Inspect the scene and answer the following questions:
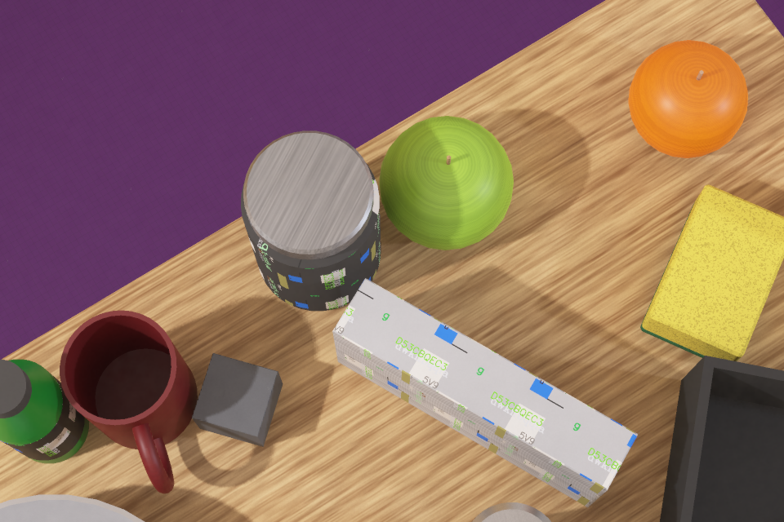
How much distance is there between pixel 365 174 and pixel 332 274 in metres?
0.065

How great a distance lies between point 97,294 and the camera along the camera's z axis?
6.352 ft

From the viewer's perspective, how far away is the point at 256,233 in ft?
2.779

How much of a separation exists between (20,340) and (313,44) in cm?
54.8

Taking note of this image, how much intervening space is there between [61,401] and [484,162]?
0.934 ft

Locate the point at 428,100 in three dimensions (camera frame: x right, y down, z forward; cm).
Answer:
(4.8, -21.3, 200.7)

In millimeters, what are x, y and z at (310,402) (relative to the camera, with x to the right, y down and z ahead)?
(-51, 88, 941)

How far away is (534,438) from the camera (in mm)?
846

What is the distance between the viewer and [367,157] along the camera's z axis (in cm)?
98.4

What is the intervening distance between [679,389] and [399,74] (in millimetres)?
1137

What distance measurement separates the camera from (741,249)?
3.041ft

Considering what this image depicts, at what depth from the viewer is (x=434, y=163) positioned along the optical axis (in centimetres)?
90.2

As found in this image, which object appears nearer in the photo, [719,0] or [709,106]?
[709,106]

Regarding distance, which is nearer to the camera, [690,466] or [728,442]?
[690,466]

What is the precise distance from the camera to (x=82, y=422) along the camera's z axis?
915 mm

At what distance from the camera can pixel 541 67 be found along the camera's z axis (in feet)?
3.283

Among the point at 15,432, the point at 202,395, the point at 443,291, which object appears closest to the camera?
the point at 15,432

